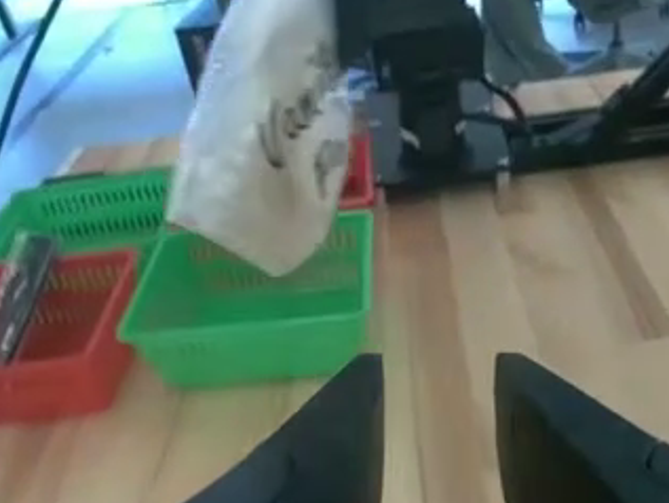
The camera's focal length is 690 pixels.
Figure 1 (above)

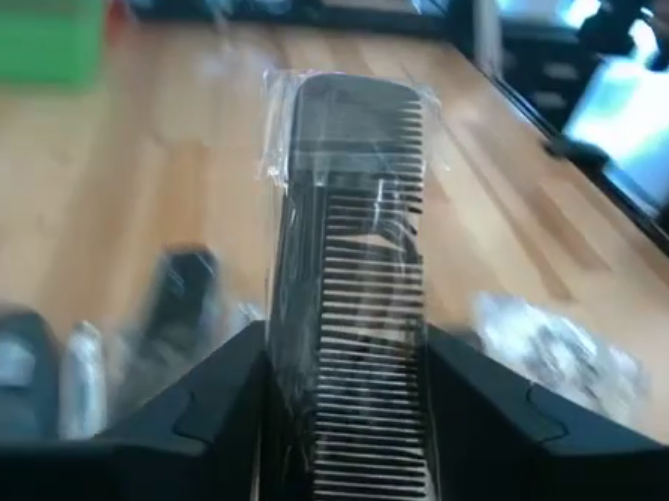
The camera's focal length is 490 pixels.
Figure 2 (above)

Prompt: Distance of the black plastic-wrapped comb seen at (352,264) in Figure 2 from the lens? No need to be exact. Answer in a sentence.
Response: The black plastic-wrapped comb seen at (352,264) in Figure 2 lies at roughly 0.10m from the camera.

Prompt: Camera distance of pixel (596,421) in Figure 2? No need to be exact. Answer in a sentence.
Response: The camera is separated from pixel (596,421) in Figure 2 by 0.07m.

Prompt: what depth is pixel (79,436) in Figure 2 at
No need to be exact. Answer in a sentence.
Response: Looking through the camera, pixel (79,436) in Figure 2 is about 0.17m away.

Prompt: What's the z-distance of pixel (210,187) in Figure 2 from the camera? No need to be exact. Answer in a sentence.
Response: In camera coordinates, pixel (210,187) in Figure 2 has a depth of 0.33m.

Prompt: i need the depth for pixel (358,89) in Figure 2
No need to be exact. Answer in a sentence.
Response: Pixel (358,89) in Figure 2 appears at a camera distance of 0.10m.

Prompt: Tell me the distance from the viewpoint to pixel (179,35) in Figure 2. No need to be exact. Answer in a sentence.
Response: Pixel (179,35) in Figure 2 has a depth from the camera of 0.54m.

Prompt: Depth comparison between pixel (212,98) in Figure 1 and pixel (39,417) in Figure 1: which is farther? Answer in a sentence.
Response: Of pixel (212,98) in Figure 1 and pixel (39,417) in Figure 1, the more distant from the viewpoint is pixel (39,417) in Figure 1.

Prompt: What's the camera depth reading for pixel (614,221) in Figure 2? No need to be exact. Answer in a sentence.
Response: The depth of pixel (614,221) in Figure 2 is 0.38m.

